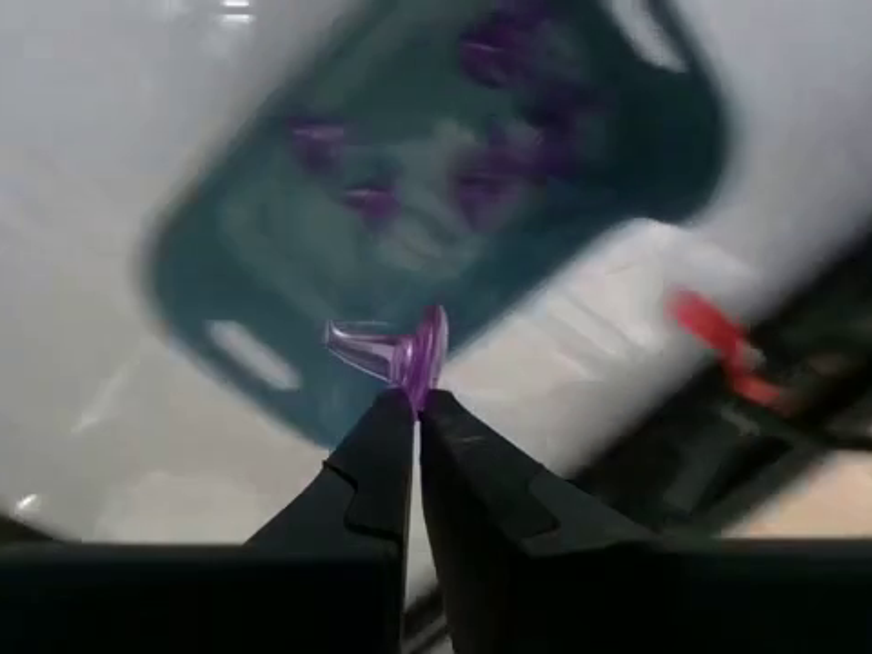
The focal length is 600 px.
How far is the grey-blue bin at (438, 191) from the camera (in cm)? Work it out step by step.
True size ~ 10.5 cm
Edges: (332, 35), (509, 306)
Size in the image = sqrt((509 - 332)**2 + (306 - 35)**2) = 324 px
Depth = focal length * true size / size in the image = 600 * 10.5 / 324 = 19.4 cm
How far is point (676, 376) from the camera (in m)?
0.253
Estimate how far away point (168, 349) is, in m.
0.249
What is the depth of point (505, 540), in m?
0.062
